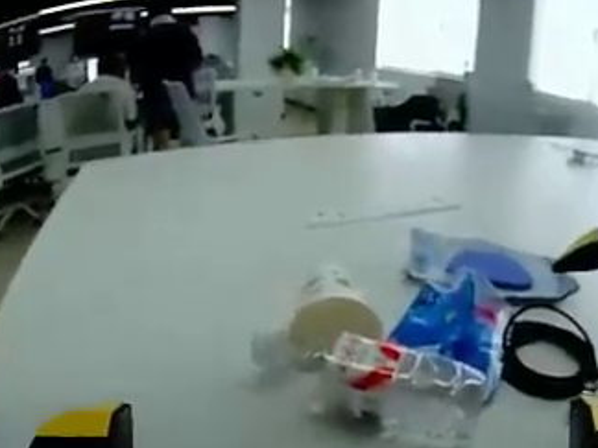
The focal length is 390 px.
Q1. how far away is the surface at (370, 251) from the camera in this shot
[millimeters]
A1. ~506 millimeters

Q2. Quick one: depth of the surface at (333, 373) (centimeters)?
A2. ~25.3 centimeters

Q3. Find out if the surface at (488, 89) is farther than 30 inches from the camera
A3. Yes

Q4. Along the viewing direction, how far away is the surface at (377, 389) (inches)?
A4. ~9.4 inches

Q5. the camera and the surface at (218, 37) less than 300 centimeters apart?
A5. No

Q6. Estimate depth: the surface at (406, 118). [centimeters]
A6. ~264.5 centimeters

